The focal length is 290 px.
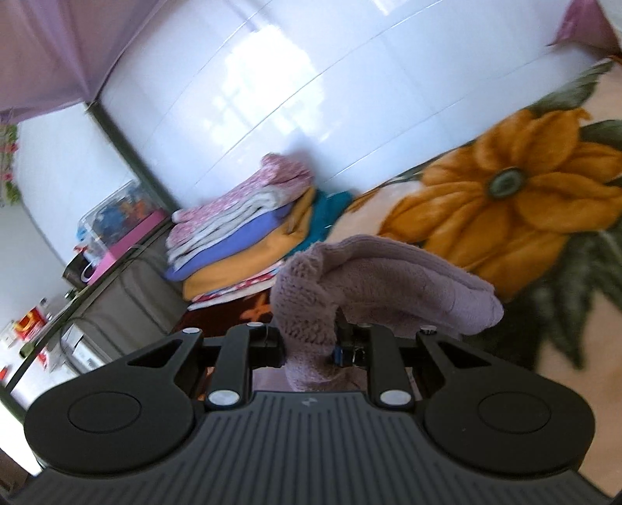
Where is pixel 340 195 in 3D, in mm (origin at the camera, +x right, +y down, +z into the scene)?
(80, -132, 776)

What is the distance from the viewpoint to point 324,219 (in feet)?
2.25

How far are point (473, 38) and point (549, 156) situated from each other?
15.44 inches

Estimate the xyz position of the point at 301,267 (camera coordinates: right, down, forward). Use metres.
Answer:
(-0.004, 0.009, 0.118)

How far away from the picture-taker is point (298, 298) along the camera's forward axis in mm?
110

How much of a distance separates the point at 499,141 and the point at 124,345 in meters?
1.06

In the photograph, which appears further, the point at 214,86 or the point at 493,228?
the point at 214,86

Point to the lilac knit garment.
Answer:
[373, 280]

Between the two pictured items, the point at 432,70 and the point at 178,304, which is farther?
the point at 178,304

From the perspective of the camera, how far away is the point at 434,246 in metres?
0.44

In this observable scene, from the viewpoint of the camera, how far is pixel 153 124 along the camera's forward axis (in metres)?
0.83

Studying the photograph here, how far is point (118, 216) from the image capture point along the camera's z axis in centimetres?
84.9

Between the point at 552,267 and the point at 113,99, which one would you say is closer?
the point at 552,267

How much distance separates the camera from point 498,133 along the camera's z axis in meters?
0.47

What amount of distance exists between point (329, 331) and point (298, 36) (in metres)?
0.75

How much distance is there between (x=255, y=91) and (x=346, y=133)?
277 millimetres

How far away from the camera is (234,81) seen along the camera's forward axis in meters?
0.70

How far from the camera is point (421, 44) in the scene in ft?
1.80
